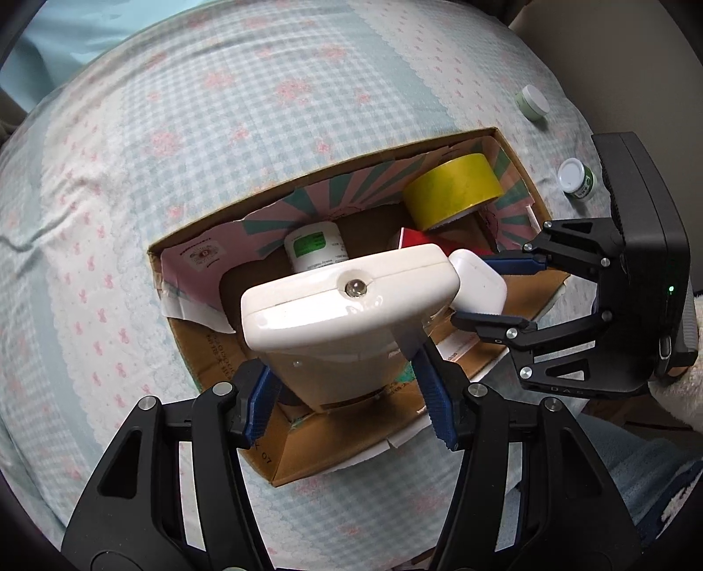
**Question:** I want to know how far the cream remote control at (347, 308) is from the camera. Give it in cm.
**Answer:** 6.9cm

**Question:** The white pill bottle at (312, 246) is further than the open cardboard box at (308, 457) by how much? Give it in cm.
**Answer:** 6.8cm

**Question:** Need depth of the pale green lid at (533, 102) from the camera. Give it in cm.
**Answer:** 35.2cm

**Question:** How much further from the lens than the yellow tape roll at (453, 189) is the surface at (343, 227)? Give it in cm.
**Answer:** 4.9cm

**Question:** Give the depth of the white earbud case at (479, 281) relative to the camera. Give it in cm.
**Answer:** 17.0cm

